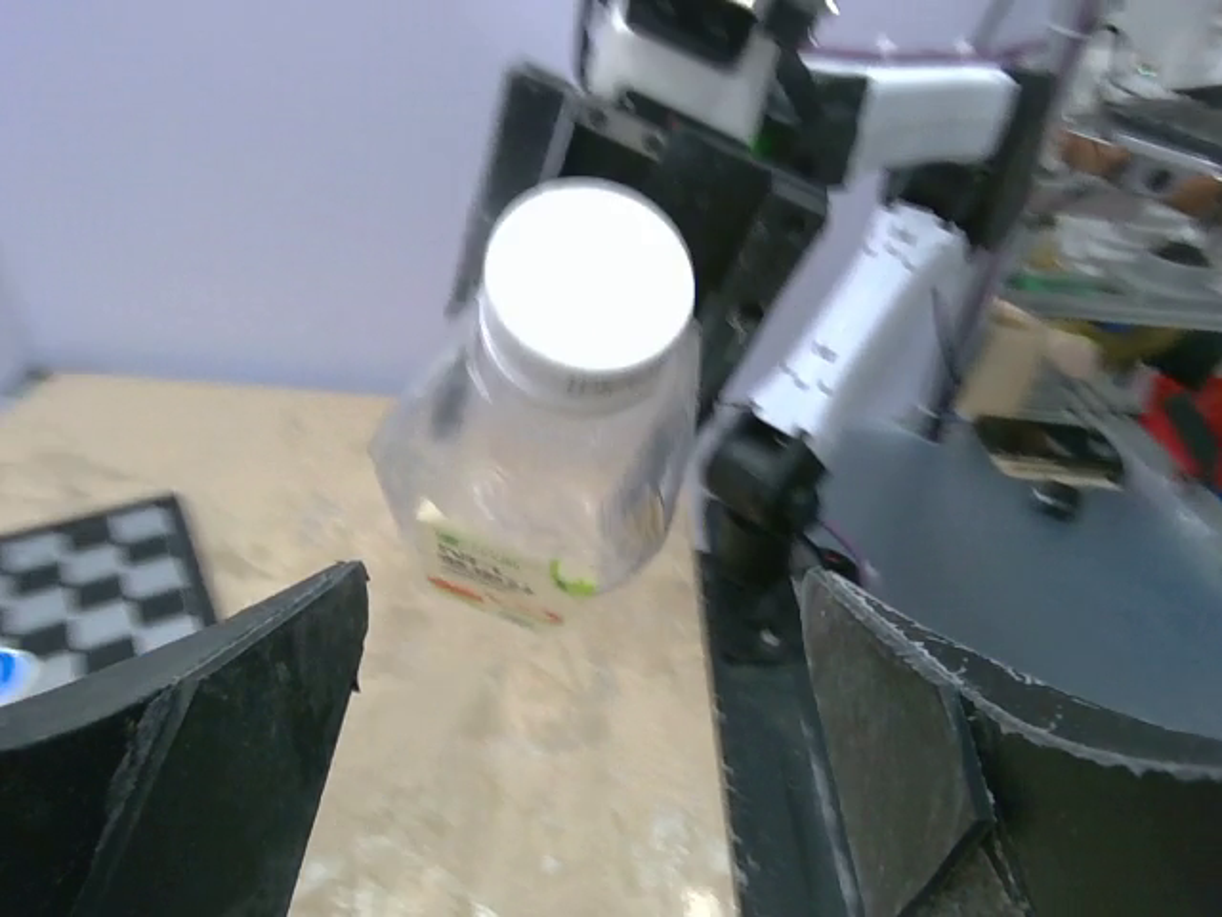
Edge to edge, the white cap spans 3.8 centimetres.
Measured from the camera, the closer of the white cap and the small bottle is the white cap.
